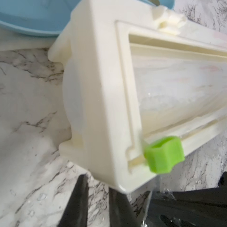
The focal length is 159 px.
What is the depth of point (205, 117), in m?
0.125
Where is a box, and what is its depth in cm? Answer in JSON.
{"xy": [101, 82], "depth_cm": 7.0}
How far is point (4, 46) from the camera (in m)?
0.119
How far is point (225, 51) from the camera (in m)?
0.161
